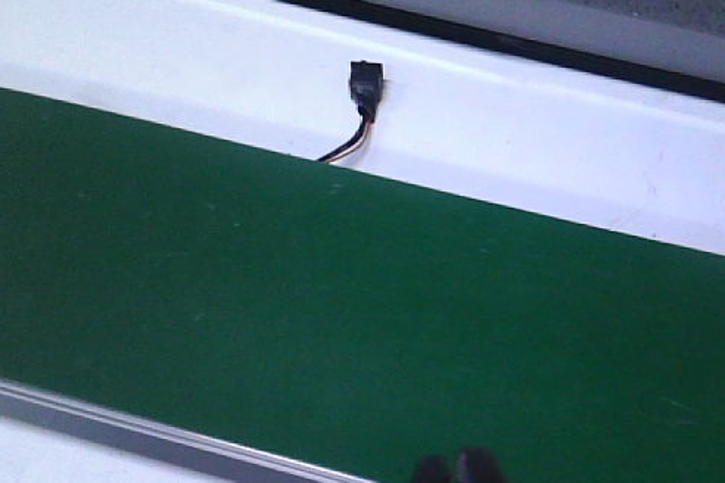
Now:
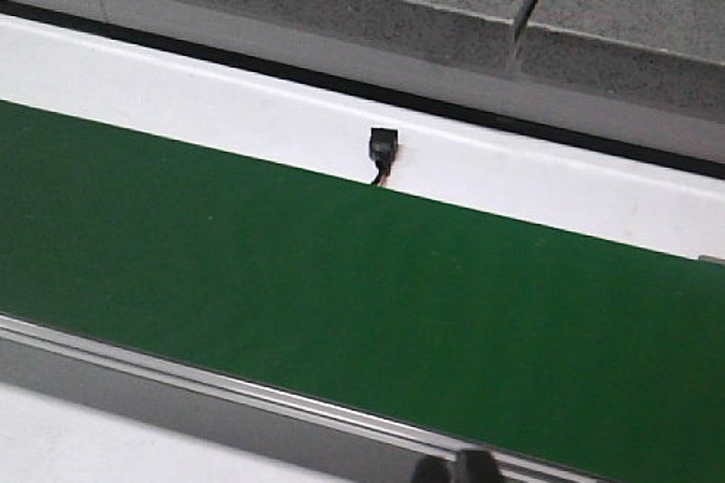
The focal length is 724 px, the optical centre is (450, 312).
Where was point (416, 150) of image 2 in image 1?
[404, 86]
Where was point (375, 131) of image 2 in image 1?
[355, 66]
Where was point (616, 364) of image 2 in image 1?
[633, 401]
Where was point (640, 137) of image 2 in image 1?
[669, 62]
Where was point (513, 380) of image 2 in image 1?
[514, 427]
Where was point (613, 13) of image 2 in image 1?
out of view
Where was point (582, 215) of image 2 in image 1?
[599, 167]
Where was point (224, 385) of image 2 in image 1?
[187, 439]
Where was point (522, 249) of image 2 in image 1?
[526, 249]
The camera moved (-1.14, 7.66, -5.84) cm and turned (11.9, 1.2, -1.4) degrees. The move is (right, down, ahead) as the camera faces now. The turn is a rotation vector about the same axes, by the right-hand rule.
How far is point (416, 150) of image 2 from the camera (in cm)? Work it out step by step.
Same point in image 1: (404, 86)
Lens distortion: small
Corrected for the turn = (404, 86) rotated by (-11.9, -1.2, 1.4) degrees = (394, 242)
Parallax in y = 242 − 150 = 92 px
Pixels from centre = 242 − 312 = -70 px
Depth = (focal length × move down − pixels from centre × move ahead) / parallax = (724 × 7.66 − (-70) × (-5.84)) / 92 = (5545.84 − 408.8) / 92 = 5137.04 / 92 = 55.8 cm
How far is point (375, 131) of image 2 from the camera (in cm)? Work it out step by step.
Same point in image 1: (355, 66)
Lens distortion: small
Corrected for the turn = (355, 66) rotated by (-11.9, -1.2, 1.4) degrees = (348, 222)
Parallax in y = 222 − 131 = 91 px
Pixels from centre = 222 − 312 = -90 px
Depth = (focal length × move down − pixels from centre × move ahead) / parallax = (724 × 7.66 − (-90) × (-5.84)) / 91 = (5545.84 − 525.6) / 91 = 5020.24 / 91 = 55.2 cm
